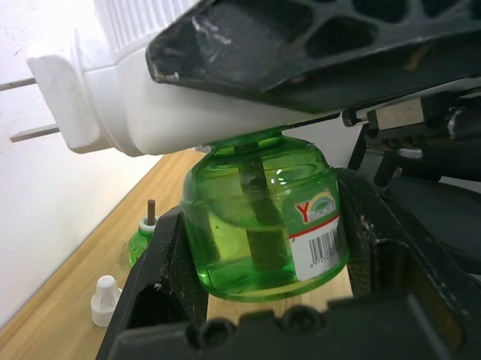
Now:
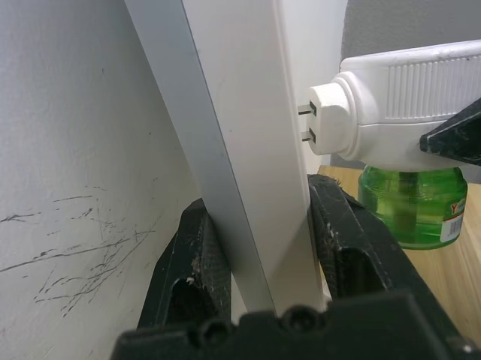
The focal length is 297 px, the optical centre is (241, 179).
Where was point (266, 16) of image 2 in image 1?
out of view
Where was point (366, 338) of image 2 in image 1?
on the gripper
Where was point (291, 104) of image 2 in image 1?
moved
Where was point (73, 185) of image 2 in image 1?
out of view
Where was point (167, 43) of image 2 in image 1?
out of view
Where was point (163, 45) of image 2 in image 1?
out of view
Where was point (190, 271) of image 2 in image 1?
on the gripper
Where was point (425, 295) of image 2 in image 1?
on the gripper
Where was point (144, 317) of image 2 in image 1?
on the gripper
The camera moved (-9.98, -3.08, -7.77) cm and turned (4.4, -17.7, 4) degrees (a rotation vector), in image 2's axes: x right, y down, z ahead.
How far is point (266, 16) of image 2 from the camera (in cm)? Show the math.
In image 1: out of view, so can't triangulate
Estimated depth ~ 6.0 cm
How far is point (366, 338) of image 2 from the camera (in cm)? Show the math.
In image 1: it moves with the camera, so can't triangulate
Estimated depth ~ 5.0 cm
